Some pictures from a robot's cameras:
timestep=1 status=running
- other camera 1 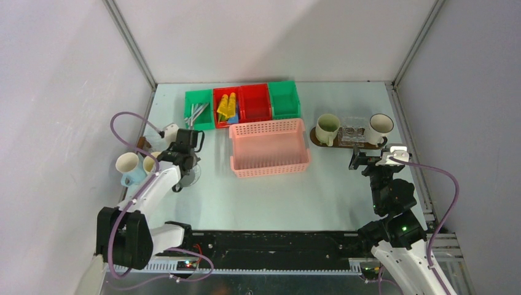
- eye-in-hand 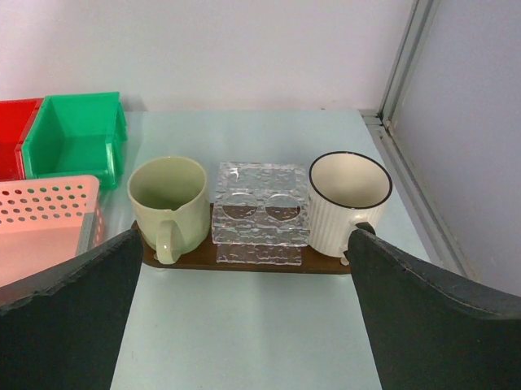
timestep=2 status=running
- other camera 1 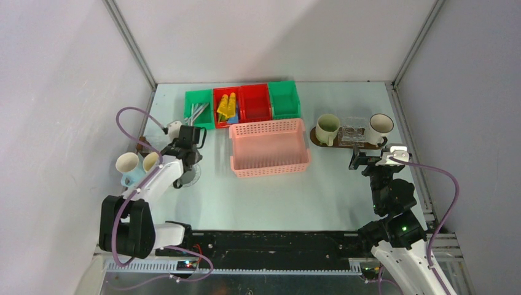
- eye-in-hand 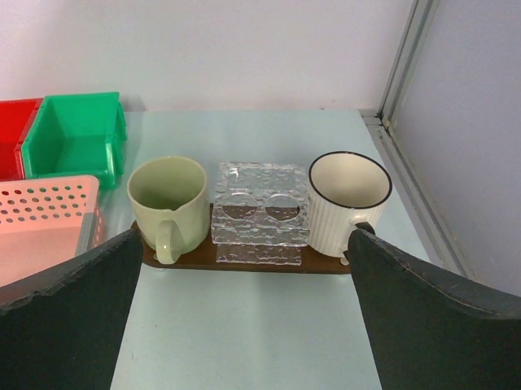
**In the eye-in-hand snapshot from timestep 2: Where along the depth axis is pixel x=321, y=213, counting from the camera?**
Its depth is about 14in.

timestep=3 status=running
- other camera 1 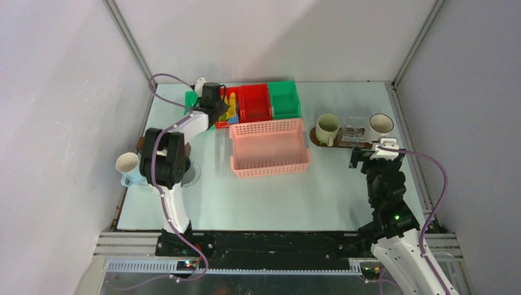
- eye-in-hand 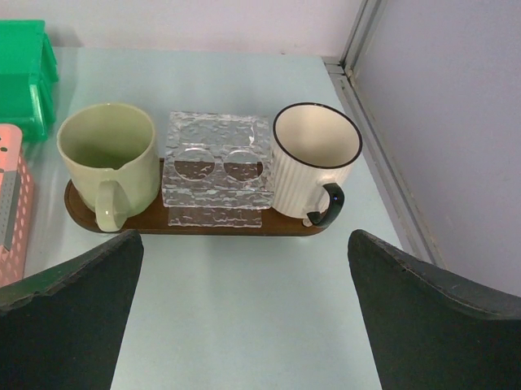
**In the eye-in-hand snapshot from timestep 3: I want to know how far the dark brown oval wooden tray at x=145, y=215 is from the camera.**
I'd say 14in.

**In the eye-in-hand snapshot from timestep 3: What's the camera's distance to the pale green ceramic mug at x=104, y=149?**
Somewhere near 14in.

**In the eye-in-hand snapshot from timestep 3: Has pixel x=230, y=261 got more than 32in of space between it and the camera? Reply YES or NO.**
NO.

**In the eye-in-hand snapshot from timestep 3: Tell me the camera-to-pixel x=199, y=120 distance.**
Maybe 14in.

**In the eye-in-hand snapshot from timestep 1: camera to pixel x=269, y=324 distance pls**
It's about 15in away.

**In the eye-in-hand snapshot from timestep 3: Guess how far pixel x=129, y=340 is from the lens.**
It's 12in away.

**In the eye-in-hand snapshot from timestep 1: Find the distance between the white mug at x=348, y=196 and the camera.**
It's roughly 17in from the lens.

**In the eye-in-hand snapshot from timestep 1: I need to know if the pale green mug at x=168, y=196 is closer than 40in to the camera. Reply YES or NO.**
YES.

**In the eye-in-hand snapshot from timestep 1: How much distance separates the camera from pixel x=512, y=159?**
About 17in.

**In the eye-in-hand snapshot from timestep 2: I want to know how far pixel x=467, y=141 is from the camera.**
It's about 20in away.

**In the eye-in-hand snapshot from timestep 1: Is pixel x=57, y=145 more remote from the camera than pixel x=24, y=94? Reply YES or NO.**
NO.

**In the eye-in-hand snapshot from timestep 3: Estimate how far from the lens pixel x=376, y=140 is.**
23in, roughly.

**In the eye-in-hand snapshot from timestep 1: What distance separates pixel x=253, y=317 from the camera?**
Somewhere near 15in.

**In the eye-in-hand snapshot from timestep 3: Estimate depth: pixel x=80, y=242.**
14in.

